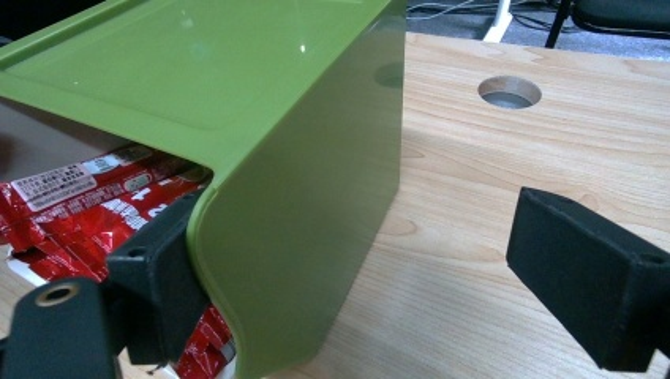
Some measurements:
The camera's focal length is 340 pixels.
Is the lid wall at pixel (x=316, y=180) farther from the camera than the packets at pixel (x=86, y=207)? Answer yes or no.
no
Can you tell me whether the point at (x=498, y=220) or the point at (x=264, y=24) is closer to the camera?
point at (x=264, y=24)
depth from camera for the point at (x=259, y=207)
Give it in cm. Leave out the unit.
8.7
Measure the packets at pixel (x=86, y=207) to the point at (x=76, y=63), straight line. Give it in cm. Leave out the unit.
6.4
